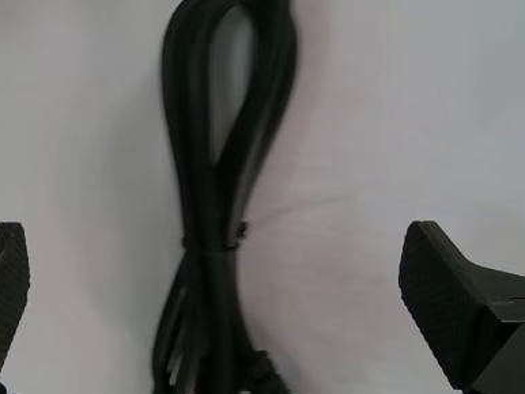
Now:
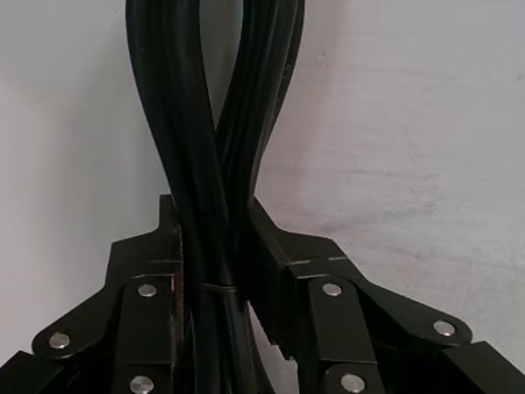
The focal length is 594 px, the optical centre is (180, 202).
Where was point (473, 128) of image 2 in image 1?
[392, 136]
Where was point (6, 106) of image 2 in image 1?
[49, 119]
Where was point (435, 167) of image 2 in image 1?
[366, 165]
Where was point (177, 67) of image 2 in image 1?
[173, 90]
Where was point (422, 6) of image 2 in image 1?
[352, 47]
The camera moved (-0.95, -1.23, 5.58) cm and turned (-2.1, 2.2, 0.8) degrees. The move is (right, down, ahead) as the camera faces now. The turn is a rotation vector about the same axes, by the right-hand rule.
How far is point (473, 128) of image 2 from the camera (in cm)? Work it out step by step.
Match in image 1: (392, 136)
Lens distortion: small
Corrected for the turn = (392, 136) rotated by (2.1, -2.2, -0.8) degrees = (366, 112)
Disparity in x = 366 - 473 = -107 px
Pixels from centre = 366 - 180 = 186 px
Depth = (focal length × move right - pixels from centre × move ahead) / disparity = (594 × (-0.95) - 186 × 5.58) / (-107) = (-564.3 - 1037.88) / (-107) = -1602.18 / (-107) = 15.0 cm
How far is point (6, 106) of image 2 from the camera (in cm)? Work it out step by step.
Match in image 1: (49, 119)
Lens distortion: small
Corrected for the turn = (49, 119) rotated by (2.1, -2.2, -0.8) degrees = (23, 98)
Disparity in x = 23 - 6 = 17 px
Pixels from centre = 23 - 180 = -157 px
Depth = (focal length × move right - pixels from centre × move ahead) / disparity = (594 × (-0.95) - (-157) × 5.58) / 17 = (-564.3 - (-876.06)) / 17 = 311.76 / 17 = 18.3 cm
